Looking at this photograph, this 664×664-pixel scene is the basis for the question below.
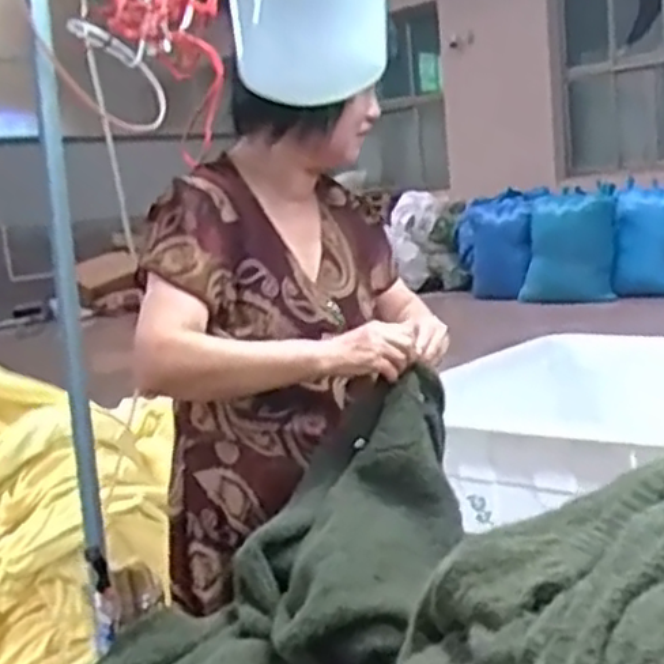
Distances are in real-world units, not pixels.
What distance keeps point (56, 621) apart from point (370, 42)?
71.59 inches

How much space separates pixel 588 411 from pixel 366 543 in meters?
1.45

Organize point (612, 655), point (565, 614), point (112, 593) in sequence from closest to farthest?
point (612, 655)
point (565, 614)
point (112, 593)

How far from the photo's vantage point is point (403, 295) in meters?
1.36

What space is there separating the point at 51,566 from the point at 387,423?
1.31 metres

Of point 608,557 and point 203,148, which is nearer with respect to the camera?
point 608,557

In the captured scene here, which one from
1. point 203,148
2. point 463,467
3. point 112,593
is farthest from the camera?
point 463,467

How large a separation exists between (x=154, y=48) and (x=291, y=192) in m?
0.28

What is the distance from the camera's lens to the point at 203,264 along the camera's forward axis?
112.0cm

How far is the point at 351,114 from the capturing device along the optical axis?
1.18m

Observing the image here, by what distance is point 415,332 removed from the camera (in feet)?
3.67

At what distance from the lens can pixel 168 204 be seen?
45.86 inches

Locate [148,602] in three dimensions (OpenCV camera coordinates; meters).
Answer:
(-0.188, 0.278, 0.951)

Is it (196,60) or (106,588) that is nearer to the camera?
(106,588)

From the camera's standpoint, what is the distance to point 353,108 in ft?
3.85

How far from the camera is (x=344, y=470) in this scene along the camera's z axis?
1095 mm

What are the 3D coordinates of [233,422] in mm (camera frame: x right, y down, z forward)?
(-127, 117, 1187)

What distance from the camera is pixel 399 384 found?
1.09 meters

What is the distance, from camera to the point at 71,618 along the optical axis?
2163 millimetres

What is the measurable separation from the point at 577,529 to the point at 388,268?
74.4cm

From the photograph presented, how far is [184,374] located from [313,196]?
0.35 meters

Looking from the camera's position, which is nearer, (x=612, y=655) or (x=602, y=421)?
(x=612, y=655)

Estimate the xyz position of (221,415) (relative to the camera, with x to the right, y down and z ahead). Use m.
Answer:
(-0.142, 0.108, 1.184)
